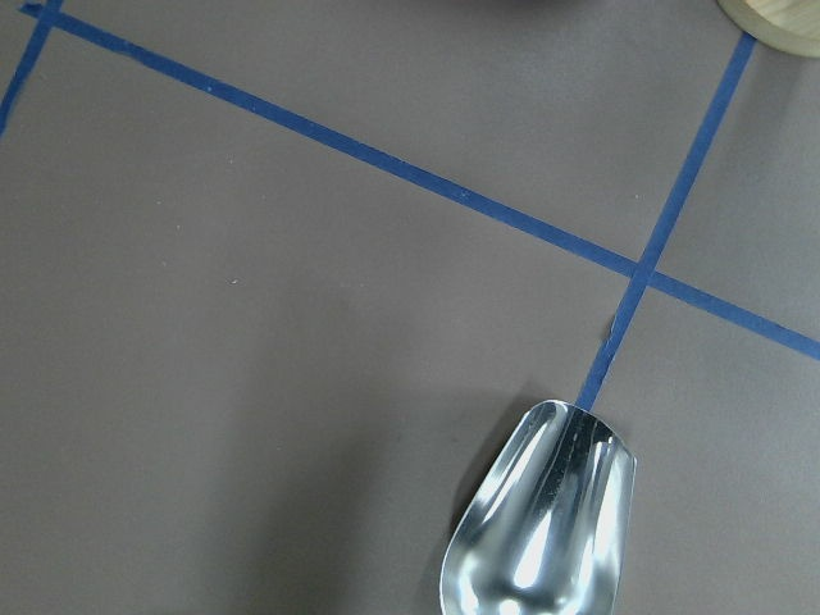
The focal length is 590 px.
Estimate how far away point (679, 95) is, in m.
0.358
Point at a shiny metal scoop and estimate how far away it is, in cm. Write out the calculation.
Location: (536, 545)
Opposite edges: (471, 503), (625, 527)
Size in pixels = sqrt((625 - 471)^2 + (527 - 503)^2) = 156 px
Actual size: about 9.1 cm
Distance = focal length * actual size / size in pixels = 590 * 9.1 / 156 = 34.4 cm
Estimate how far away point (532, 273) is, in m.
0.359
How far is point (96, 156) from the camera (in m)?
0.365
